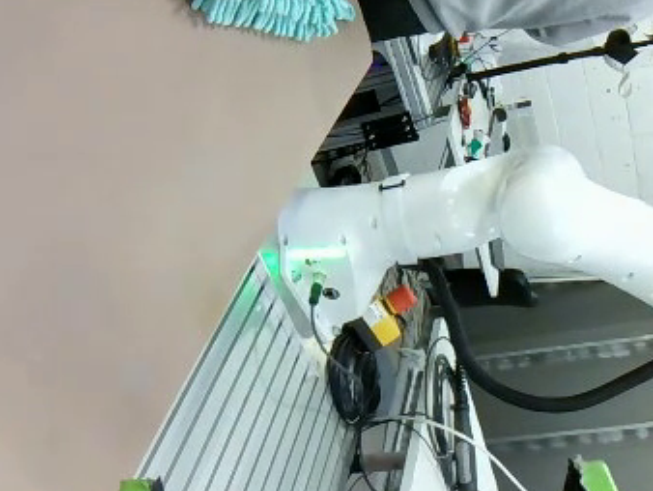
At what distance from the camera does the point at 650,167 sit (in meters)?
3.240

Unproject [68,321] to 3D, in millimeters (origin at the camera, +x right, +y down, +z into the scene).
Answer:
(-138, 39, 356)

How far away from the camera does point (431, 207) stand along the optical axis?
848mm

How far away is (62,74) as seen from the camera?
37.8 centimetres

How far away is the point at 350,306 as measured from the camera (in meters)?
0.926

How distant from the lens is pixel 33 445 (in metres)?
0.316

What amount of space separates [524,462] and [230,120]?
3172 millimetres

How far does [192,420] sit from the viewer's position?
680 millimetres

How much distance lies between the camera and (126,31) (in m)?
0.441

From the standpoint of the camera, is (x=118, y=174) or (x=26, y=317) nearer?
(x=26, y=317)

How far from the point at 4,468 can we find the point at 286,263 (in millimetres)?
623

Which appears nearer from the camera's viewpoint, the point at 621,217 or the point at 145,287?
the point at 145,287

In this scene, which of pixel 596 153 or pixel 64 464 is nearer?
pixel 64 464

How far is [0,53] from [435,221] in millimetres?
604

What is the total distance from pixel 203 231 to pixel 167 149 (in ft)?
0.217

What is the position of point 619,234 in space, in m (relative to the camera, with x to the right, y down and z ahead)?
(0.337, -0.017, 0.762)

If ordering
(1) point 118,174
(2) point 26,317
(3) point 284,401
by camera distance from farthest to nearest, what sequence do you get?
(3) point 284,401
(1) point 118,174
(2) point 26,317

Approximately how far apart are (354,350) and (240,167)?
0.603 m

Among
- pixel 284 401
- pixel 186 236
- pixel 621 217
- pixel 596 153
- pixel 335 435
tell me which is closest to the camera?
pixel 186 236

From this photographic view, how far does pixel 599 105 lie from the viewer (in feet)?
10.308

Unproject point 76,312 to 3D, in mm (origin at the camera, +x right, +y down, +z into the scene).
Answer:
(-136, 34, 363)

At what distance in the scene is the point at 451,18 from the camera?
1.057 metres

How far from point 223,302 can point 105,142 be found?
15.5cm
